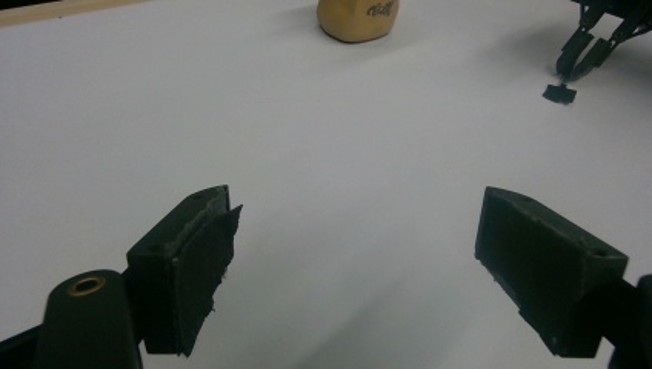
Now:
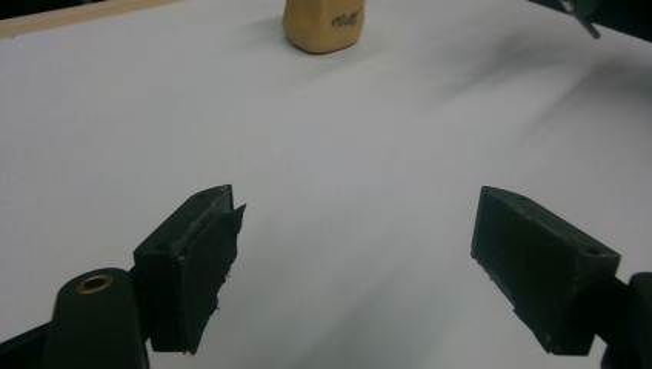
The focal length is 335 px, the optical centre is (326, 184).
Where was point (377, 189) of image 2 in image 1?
[410, 177]
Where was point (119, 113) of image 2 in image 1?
[157, 91]
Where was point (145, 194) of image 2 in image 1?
[183, 169]
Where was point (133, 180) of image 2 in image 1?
[171, 156]
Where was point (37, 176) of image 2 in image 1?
[81, 147]
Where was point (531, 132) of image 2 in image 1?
[567, 129]
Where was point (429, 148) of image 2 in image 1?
[463, 139]
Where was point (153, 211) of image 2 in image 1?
[190, 186]
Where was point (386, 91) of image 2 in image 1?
[419, 82]
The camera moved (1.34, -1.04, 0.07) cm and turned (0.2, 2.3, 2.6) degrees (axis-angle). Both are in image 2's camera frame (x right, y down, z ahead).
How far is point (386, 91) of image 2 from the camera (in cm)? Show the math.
In image 1: (419, 82)
Lens distortion: small
With the camera's turn undone = (419, 82) rotated by (-0.2, -2.3, -2.6) degrees = (400, 81)
Parallax in x = 400 - 386 = 14 px
Pixels from centre = 400 - 326 = 74 px
Depth = (focal length × move right - pixels from centre × move ahead) / parallax = (335 × 1.34 - 74 × 0.07) / 14 = (448.9 - 5.18) / 14 = 443.72 / 14 = 31.7 cm
